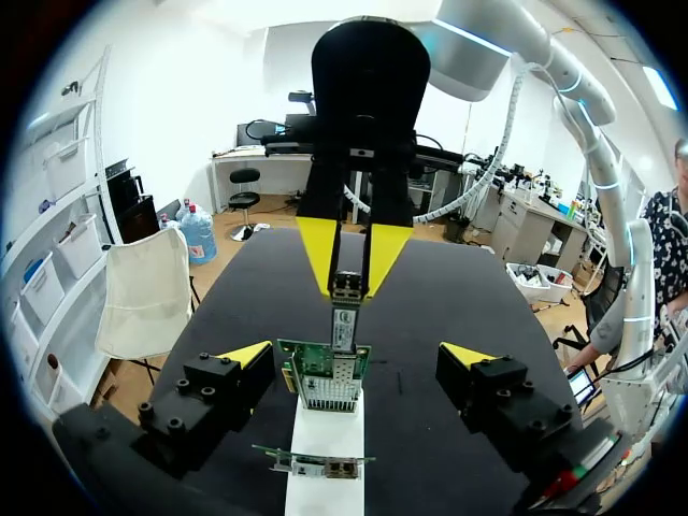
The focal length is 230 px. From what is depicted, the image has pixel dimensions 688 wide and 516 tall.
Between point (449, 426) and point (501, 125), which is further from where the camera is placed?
point (501, 125)

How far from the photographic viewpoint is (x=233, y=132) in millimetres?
2393

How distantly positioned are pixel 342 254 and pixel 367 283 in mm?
383

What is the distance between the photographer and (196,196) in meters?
2.05

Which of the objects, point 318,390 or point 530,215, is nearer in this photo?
point 318,390

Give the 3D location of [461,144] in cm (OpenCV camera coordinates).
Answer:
(138.4, -153.0, 239.6)

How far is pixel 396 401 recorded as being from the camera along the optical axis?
0.24 m

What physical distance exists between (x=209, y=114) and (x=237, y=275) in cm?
265.7

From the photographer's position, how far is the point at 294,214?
257.1 centimetres

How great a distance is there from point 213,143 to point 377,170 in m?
2.93

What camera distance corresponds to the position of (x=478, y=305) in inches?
15.78

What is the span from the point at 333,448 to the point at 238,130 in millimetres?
3437

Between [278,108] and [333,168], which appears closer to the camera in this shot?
[333,168]

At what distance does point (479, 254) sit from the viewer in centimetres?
57.8

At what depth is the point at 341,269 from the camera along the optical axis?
1.528ft

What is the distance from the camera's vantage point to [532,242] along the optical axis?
1498mm

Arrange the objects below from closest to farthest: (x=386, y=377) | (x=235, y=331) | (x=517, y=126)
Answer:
(x=386, y=377) < (x=235, y=331) < (x=517, y=126)

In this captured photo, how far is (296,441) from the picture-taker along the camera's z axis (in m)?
0.19

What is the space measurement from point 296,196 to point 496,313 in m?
2.98

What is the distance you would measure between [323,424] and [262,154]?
2.57 meters

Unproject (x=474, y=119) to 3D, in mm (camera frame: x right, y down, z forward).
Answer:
(1530, -1824, 2155)

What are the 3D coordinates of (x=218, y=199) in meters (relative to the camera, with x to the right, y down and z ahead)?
(-1.727, -0.811, 2.430)

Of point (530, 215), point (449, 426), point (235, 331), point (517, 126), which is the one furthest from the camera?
point (517, 126)
